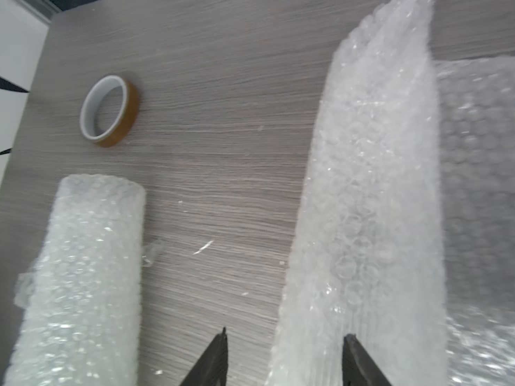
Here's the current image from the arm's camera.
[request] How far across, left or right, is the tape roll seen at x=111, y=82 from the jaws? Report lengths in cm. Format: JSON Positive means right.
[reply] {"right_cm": -24.6}
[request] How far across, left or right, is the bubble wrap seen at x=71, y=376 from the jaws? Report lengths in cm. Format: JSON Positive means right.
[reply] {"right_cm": -16.0}
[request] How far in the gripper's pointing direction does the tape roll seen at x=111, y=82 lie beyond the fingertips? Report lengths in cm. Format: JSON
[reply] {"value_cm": 29.3}
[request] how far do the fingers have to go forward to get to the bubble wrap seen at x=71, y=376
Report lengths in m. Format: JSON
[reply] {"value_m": 0.039}
